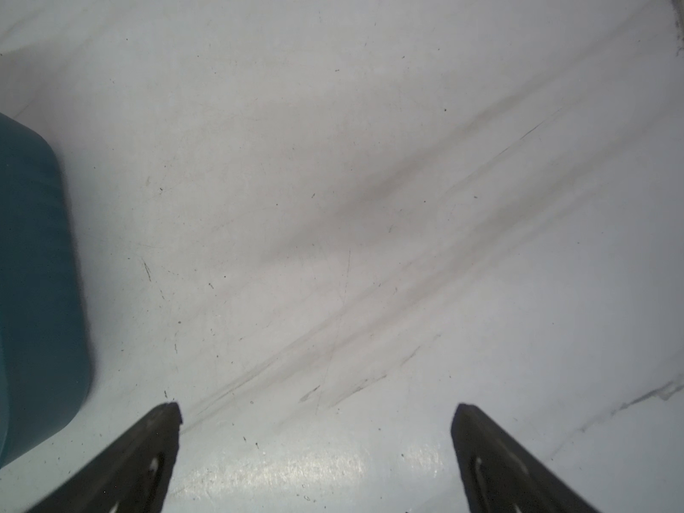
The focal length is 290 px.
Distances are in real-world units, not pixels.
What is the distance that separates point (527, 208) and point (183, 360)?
0.25 metres

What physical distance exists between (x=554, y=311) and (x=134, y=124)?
323 mm

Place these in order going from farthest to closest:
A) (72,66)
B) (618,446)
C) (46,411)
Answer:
(72,66)
(618,446)
(46,411)

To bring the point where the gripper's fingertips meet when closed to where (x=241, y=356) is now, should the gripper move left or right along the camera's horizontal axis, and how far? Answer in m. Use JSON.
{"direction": "left", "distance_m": 0.063}

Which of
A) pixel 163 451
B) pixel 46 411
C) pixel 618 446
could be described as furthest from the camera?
pixel 618 446

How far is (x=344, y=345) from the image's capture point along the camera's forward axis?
0.19m

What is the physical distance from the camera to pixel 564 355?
0.19m

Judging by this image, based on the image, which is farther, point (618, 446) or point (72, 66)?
point (72, 66)

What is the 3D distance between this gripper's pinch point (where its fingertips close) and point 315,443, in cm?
11.6

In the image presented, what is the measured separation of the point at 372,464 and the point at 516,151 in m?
0.21

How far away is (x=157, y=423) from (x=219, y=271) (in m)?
0.13

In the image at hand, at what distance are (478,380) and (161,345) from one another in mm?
217

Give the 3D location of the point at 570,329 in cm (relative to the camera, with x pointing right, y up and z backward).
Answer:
(14.1, -4.3, -19.4)

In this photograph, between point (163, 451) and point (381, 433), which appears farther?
point (381, 433)

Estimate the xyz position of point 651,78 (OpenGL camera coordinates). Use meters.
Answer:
(0.198, 0.107, -0.204)

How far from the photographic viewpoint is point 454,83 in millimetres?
207

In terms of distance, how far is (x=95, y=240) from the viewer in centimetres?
20.4

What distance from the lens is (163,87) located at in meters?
0.21

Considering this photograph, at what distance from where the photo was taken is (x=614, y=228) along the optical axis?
19.8 cm

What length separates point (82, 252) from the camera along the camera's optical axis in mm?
204

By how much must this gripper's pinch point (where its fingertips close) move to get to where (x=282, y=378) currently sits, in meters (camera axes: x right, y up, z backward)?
(-0.034, -0.027, -0.099)

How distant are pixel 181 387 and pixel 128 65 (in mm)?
237

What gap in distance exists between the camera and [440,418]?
19.1cm

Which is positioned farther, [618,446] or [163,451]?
[618,446]

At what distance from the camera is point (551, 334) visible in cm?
19.3

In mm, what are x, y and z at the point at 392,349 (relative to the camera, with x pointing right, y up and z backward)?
(32, -57, -194)

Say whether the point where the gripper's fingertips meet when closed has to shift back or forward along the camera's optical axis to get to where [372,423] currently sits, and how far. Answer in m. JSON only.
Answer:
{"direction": "forward", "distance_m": 0.096}
